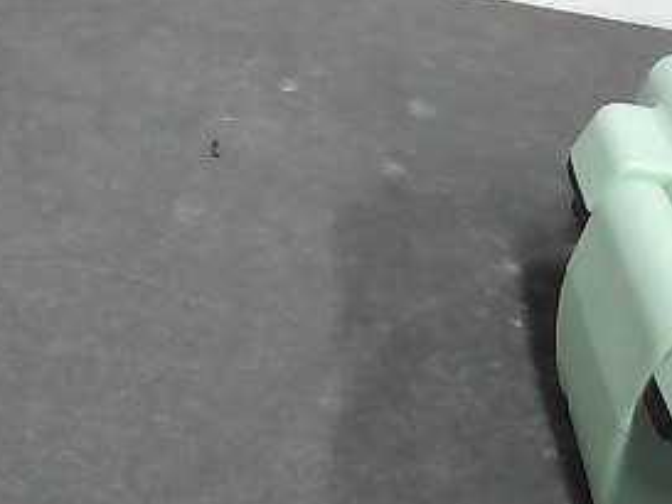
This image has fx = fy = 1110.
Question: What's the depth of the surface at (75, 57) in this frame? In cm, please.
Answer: Depth: 51.2 cm.

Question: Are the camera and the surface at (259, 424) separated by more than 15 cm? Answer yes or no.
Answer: Yes

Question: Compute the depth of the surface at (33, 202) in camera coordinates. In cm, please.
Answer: Roughly 39.6 cm.

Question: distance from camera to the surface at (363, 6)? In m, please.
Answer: Depth: 0.651 m.

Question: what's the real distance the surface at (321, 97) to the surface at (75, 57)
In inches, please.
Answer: Estimated: 4.5 in.

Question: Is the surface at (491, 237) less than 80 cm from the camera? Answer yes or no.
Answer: Yes

